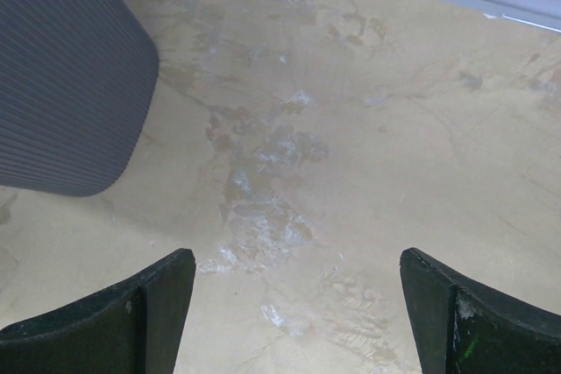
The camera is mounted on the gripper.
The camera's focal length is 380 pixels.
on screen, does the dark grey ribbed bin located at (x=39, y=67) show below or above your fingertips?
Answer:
The dark grey ribbed bin located at (x=39, y=67) appears above the fingertips in the frame.
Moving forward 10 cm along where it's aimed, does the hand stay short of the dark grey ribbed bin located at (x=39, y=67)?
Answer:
yes
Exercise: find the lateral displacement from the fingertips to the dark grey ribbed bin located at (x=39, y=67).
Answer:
From here, 7.0 in left.
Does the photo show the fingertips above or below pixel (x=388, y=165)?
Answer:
The fingertips appear below pixel (x=388, y=165) in the photo.
